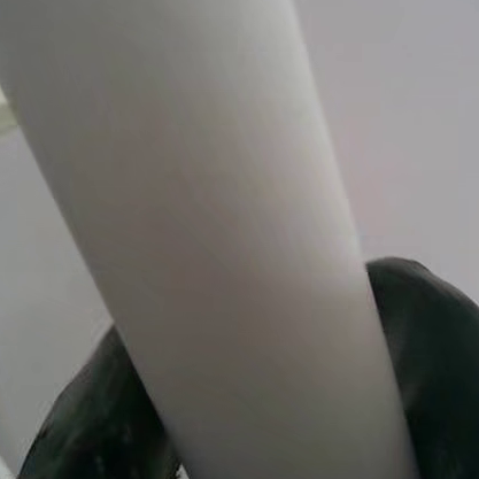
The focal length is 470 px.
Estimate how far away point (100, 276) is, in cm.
6.2
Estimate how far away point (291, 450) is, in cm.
6.1
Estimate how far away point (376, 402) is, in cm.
6.2
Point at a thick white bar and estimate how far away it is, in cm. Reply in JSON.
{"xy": [213, 76], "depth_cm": 5.6}
